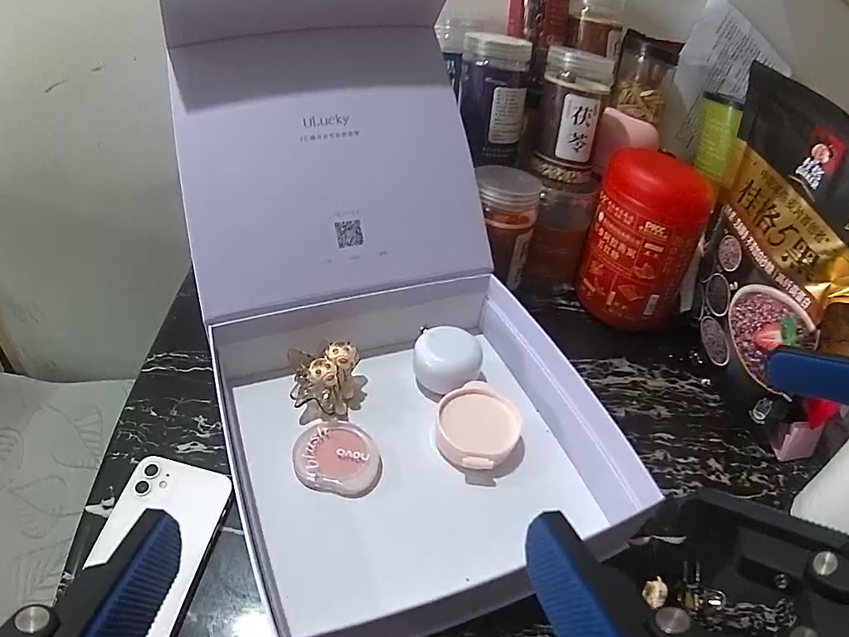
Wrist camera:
Q1. Is a rightward sweep from the image centre the one that risks meeting the white phone at (189, 509)?
A1. No

Q2. To guide a person at the camera from the pink blush compact at (337, 458) to the white phone at (189, 509), do I say go left or right?
A2. Left

